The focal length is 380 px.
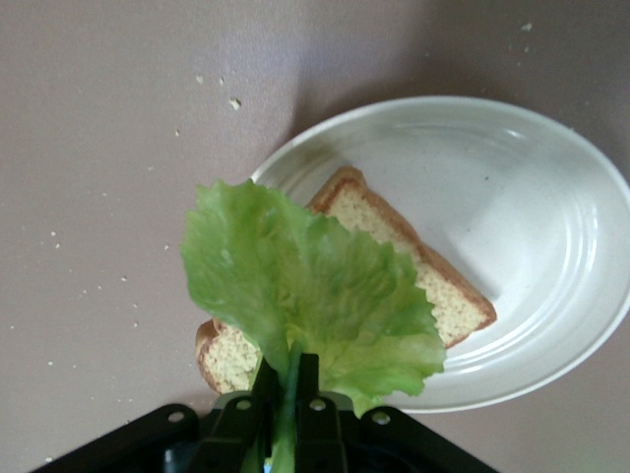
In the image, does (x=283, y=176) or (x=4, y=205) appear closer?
(x=283, y=176)

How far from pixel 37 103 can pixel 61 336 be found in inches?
7.59

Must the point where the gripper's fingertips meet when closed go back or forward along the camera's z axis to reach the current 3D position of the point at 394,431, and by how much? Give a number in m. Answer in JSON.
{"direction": "back", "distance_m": 0.061}

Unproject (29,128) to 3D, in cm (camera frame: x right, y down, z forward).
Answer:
(-15.0, -5.7, 19.7)

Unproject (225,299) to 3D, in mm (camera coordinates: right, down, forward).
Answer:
(-33, 22, 139)

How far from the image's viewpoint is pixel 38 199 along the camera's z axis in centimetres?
22.3

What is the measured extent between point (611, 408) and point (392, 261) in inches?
9.10

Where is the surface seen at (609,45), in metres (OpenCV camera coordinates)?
(0.111, -0.073, 0.143)

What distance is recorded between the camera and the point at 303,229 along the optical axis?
142 mm

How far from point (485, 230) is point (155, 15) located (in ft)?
0.588

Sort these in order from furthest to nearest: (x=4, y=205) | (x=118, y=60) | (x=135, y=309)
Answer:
(x=135, y=309) > (x=4, y=205) > (x=118, y=60)

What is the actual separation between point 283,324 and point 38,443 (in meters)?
0.454

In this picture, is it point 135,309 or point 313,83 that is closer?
point 313,83

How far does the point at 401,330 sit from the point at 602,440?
0.244m

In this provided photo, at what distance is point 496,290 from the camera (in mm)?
209

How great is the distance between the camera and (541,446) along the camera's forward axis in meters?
0.296

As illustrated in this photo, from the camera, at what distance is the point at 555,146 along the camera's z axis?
15.0 cm

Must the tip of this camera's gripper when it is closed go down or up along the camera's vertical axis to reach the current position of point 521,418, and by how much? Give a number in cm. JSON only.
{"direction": "down", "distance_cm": 7.3}

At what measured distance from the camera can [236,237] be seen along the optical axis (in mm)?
136

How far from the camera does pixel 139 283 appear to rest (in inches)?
9.92

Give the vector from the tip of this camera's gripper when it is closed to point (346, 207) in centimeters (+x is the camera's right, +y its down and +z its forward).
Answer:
(2.3, -7.3, 0.5)

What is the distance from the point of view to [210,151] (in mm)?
190

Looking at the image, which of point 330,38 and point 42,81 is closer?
point 330,38

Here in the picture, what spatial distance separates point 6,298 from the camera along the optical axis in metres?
0.280

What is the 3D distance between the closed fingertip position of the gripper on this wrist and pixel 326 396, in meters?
0.044

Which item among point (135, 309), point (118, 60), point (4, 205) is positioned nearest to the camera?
point (118, 60)

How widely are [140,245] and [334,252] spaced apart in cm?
14.6
